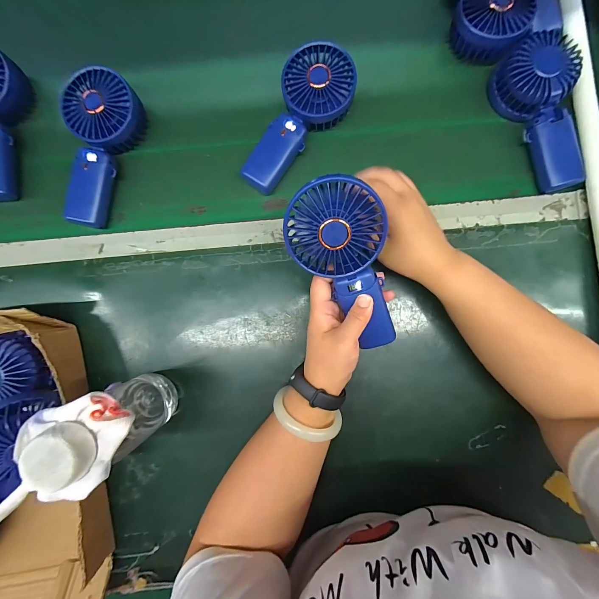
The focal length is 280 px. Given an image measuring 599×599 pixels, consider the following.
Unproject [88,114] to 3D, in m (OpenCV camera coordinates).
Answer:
(-0.251, -0.219, 0.333)

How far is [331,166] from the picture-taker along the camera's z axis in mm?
385

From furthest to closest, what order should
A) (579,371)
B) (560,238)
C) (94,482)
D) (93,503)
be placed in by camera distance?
(560,238) → (93,503) → (579,371) → (94,482)

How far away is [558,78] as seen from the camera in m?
0.320

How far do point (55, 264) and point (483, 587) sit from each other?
509 mm

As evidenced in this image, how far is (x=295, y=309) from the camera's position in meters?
0.348

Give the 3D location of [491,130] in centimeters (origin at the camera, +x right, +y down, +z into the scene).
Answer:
(24.8, -21.9, 36.4)

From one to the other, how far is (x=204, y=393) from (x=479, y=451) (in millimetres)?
341

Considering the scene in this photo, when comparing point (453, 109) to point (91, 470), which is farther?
point (453, 109)

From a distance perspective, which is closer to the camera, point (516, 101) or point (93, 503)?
point (93, 503)

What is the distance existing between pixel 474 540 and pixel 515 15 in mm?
536

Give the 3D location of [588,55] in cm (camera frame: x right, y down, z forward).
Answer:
(33.6, -28.4, 32.6)

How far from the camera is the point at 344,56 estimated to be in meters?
0.327

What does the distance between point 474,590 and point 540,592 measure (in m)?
0.036

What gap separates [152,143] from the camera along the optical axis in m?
0.373

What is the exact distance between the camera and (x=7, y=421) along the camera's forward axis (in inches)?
10.65

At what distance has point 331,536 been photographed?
327 millimetres

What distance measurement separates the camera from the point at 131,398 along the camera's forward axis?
0.324 meters

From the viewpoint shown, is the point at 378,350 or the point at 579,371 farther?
the point at 378,350

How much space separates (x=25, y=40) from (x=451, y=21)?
2.040ft

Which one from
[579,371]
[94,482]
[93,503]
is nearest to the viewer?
[94,482]

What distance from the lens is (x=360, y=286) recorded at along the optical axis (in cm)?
27.7

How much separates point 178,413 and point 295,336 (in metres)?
0.170
